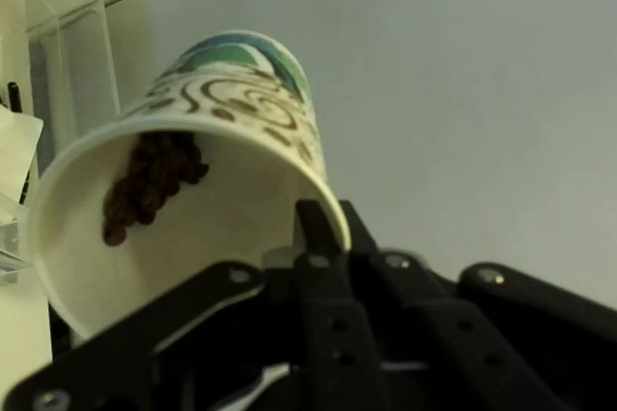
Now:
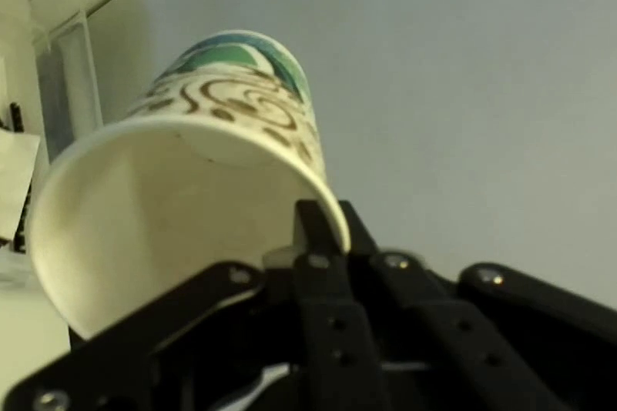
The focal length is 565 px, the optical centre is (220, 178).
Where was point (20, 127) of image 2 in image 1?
[18, 109]
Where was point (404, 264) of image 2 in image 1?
on the gripper
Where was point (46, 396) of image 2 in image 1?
on the gripper
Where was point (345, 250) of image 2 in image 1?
on the gripper
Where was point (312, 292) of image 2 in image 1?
on the gripper
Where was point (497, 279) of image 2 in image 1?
on the gripper
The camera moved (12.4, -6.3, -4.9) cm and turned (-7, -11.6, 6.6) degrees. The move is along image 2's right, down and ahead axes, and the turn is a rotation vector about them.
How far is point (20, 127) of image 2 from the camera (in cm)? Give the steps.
Same point in image 1: (18, 109)
Lens distortion: small
With the camera's turn undone = (18, 109) rotated by (7, 11.6, -6.6) degrees = (127, 60)
Parallax in x = 127 - 20 = 107 px
Pixels from centre = 127 - 220 = -93 px
Depth = (focal length × move right - pixels from centre × move ahead) / parallax = (565 × 12.4 - (-93) × (-4.9)) / 107 = (7006 - 455.7) / 107 = 6550.3 / 107 = 61.2 cm
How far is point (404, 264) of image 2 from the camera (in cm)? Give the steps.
Same point in image 1: it moves with the camera, so can't triangulate
Depth ≈ 12.7 cm
